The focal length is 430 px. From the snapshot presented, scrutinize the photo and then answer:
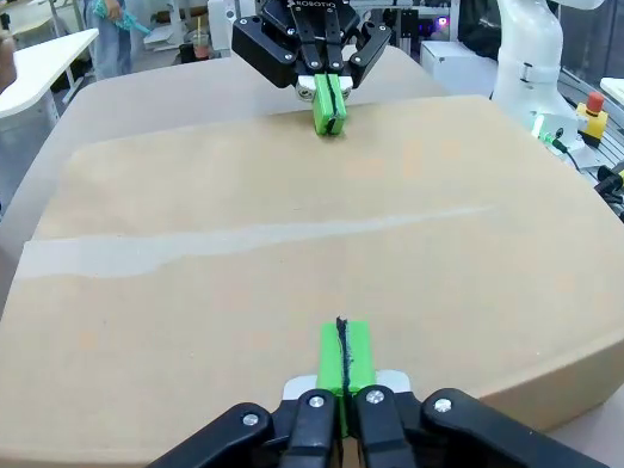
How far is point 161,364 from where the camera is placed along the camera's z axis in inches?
5.97

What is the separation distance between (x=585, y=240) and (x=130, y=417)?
0.716 ft

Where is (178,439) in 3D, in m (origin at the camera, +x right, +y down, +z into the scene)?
(-0.045, 0.070, 0.130)

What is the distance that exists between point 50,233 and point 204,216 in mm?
91

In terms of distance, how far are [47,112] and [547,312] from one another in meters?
1.138

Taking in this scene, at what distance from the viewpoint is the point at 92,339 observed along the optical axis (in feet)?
0.521

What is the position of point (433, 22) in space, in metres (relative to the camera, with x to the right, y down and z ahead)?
(0.774, -1.330, 2.434)

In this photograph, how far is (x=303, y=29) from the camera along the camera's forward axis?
289 millimetres

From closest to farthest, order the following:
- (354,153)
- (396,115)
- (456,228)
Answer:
(456,228) → (354,153) → (396,115)

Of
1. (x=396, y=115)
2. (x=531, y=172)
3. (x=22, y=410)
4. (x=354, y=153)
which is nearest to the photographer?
(x=22, y=410)

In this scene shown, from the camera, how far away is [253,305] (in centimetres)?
17.0

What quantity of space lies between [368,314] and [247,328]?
0.154 ft

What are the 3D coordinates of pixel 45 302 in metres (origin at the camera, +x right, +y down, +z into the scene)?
(-0.123, 0.033, 0.172)

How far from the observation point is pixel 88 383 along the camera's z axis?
0.144m

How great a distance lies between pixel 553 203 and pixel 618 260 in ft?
0.159

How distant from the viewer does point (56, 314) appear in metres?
0.167

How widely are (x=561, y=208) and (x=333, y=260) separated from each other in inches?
5.06

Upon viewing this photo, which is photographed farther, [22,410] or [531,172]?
[531,172]

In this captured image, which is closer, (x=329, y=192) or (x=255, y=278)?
(x=255, y=278)

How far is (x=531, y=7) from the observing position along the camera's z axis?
569mm

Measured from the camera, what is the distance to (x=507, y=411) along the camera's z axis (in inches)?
6.11

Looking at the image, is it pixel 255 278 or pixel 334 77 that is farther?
pixel 334 77

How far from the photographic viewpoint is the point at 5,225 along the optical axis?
15.76 inches
